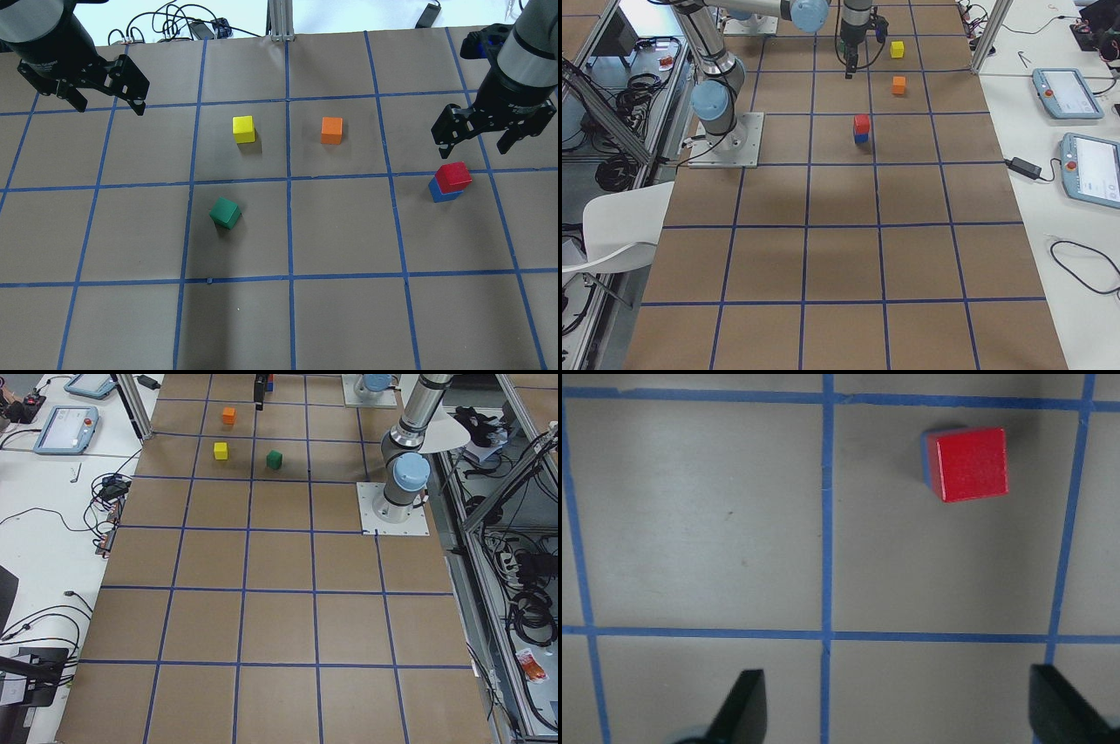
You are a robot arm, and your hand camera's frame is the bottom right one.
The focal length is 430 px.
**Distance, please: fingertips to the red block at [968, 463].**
199mm, roughly.

